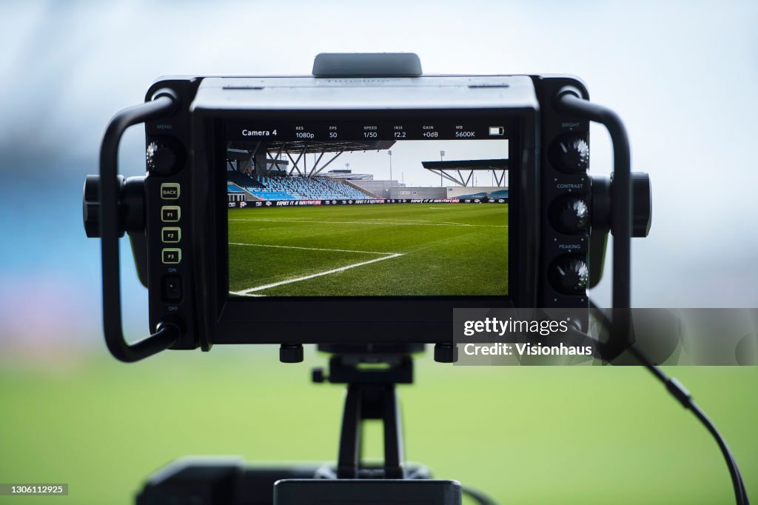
[request] How far from the camera would you say the black cable at column 688, row 405 is?
A. 20 cm
B. 14 cm
C. 31 cm
D. 46 cm
[reply] D
[request] Find the bigger object: the black plastic housing at column 349, row 312 or the camera monitor screen.
A. the black plastic housing
B. the camera monitor screen
[reply] A
[request] Does the screen bezel measure less than 9 cm from side to side?
A. Yes
B. No
[reply] B
